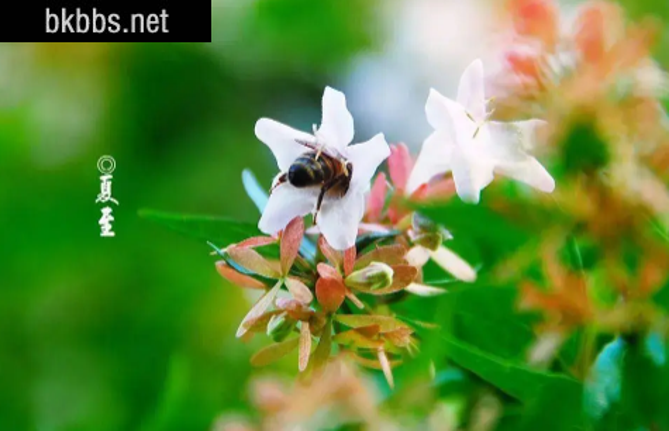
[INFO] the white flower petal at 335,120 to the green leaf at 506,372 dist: 51 mm
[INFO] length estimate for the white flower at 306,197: 26 mm
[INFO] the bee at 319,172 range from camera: 239 mm
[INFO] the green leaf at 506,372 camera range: 240 mm
